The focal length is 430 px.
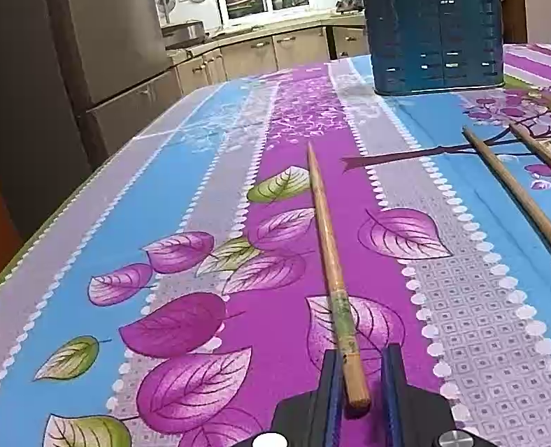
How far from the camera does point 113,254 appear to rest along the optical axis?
251 mm

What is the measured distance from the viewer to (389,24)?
40.2cm

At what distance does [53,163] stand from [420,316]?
94.4 centimetres

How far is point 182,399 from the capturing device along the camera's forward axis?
0.138m

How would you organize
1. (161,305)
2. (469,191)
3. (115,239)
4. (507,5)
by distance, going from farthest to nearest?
(507,5) > (115,239) > (469,191) > (161,305)

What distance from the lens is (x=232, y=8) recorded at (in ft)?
11.046

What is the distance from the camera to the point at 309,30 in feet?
9.735

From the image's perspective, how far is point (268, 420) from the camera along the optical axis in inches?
4.84

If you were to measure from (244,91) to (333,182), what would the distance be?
0.424 meters

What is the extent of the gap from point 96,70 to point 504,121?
84.2cm

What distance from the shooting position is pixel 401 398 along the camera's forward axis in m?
0.088

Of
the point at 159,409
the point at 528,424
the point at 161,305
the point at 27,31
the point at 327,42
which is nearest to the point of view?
the point at 528,424

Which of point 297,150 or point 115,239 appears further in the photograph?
point 297,150

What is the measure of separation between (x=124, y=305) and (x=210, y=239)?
0.062 metres

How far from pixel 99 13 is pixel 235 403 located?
39.61 inches

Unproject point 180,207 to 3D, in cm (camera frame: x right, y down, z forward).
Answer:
(-6.5, -1.1, 28.7)

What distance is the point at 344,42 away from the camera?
7.335 ft

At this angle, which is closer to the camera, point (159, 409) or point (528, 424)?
point (528, 424)

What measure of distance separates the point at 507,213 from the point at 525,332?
0.084 m

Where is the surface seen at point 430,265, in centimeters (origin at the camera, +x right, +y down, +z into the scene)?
(6.4, 1.7, 17.0)

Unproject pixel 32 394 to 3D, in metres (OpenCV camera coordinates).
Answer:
(-0.110, 0.070, 0.155)

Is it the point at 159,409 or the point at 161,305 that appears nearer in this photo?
the point at 159,409

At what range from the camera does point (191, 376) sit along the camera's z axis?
14.7 centimetres
